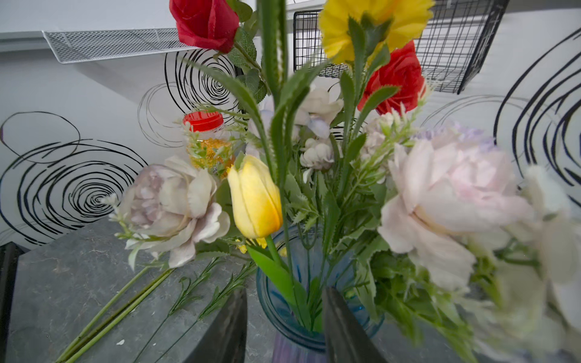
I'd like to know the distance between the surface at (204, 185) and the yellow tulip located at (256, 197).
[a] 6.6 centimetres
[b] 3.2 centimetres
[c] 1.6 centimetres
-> b
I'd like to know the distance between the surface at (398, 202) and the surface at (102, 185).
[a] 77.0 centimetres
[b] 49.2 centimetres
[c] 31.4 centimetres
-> a
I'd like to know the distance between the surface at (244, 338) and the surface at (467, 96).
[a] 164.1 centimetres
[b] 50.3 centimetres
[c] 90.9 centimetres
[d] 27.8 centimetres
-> b
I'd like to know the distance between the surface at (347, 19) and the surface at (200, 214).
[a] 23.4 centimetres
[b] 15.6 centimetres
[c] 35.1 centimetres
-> b
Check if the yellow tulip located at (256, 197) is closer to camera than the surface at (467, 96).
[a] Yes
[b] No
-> a
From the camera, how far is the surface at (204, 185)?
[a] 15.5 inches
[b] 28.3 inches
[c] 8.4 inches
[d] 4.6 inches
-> d
